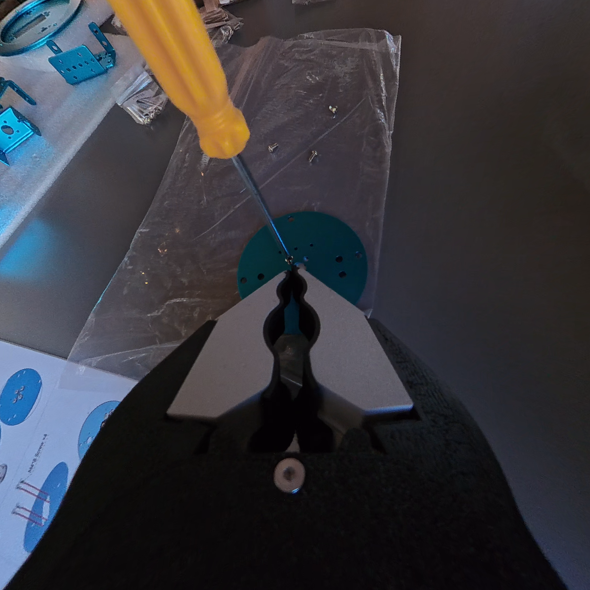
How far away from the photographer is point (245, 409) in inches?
2.60

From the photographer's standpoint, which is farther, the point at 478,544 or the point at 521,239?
the point at 521,239

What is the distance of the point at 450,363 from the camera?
13.0 cm

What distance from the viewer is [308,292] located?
0.368 feet

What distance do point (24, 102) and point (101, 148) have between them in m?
0.145

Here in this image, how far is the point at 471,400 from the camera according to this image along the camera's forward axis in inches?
4.86

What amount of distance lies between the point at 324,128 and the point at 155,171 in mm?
141

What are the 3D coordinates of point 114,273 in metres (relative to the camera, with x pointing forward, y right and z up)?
(0.191, -0.133, 0.016)

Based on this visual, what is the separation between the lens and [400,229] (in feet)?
0.514

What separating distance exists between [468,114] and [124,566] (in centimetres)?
25.1

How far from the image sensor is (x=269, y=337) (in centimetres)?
9.2

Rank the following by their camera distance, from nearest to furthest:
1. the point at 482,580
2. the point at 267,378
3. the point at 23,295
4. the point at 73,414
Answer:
the point at 482,580 < the point at 267,378 < the point at 73,414 < the point at 23,295

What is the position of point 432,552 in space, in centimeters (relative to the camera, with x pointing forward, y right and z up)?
(4.0, 2.2, -4.1)

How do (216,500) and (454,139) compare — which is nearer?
(216,500)

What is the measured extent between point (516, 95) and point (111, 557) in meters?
0.273

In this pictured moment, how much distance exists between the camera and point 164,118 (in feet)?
0.767

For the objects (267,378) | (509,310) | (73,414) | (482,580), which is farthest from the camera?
(73,414)

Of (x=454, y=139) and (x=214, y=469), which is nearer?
(x=214, y=469)

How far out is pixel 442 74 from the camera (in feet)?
0.607

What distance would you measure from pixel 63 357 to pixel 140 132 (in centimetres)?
20.0

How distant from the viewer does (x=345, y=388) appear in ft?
0.232

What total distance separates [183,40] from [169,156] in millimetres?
187

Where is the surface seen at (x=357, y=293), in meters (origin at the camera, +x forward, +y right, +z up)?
(0.146, 0.035, 0.001)
